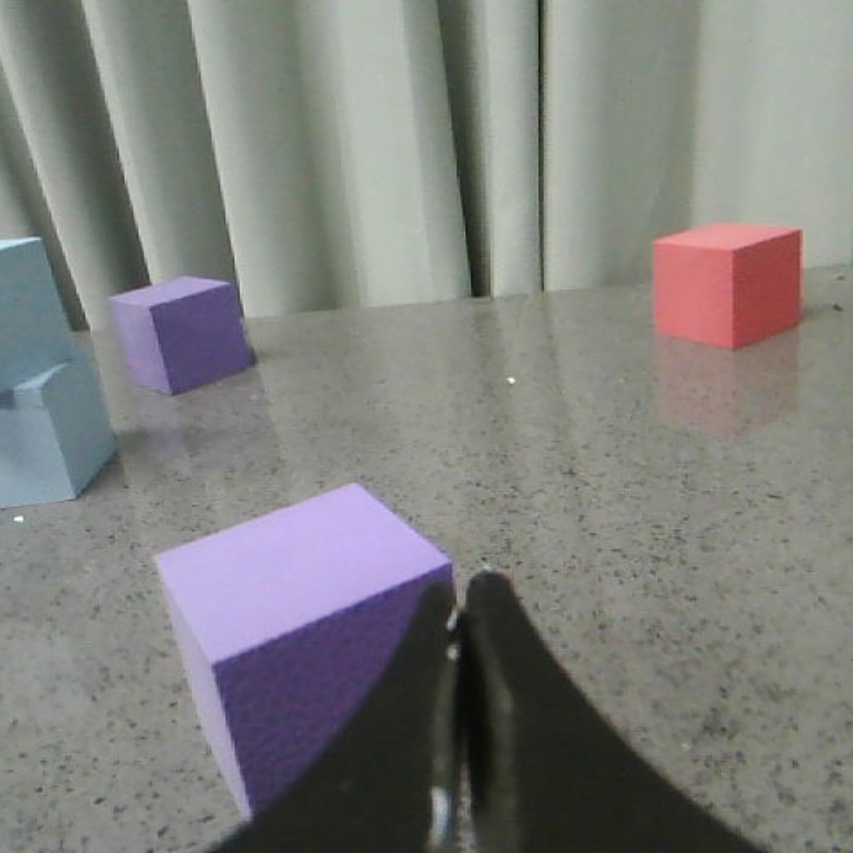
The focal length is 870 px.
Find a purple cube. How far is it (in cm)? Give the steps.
Pixel: (180, 327)
Edges: (123, 350), (240, 318)
Span in the image = sqrt((240 - 123)^2 + (350 - 318)^2) = 121 px
True span ≈ 7.9 cm
Depth = focal length * true span / span in the image = 870 * 7.9 / 121 = 56.8 cm
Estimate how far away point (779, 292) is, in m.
0.52
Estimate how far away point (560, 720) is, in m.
0.08
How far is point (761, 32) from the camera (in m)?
0.63
